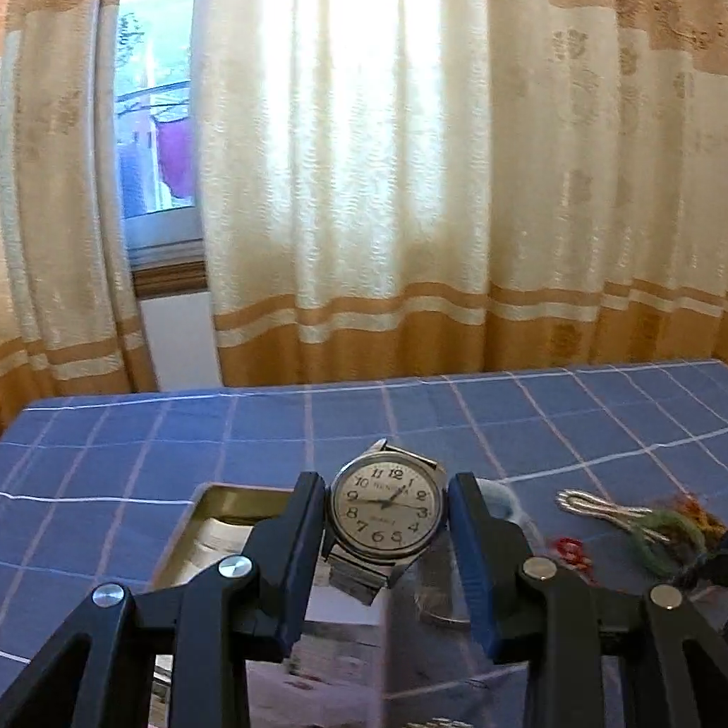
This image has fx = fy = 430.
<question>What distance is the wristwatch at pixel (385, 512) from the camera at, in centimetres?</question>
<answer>Approximately 11.6 cm.</answer>
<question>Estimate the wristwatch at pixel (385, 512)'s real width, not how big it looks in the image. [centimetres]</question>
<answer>Something like 3.1 cm.</answer>
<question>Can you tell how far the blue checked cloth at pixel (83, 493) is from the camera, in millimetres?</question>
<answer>343 mm from the camera.</answer>
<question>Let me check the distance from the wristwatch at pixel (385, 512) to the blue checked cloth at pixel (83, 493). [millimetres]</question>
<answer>My estimate is 382 mm.</answer>
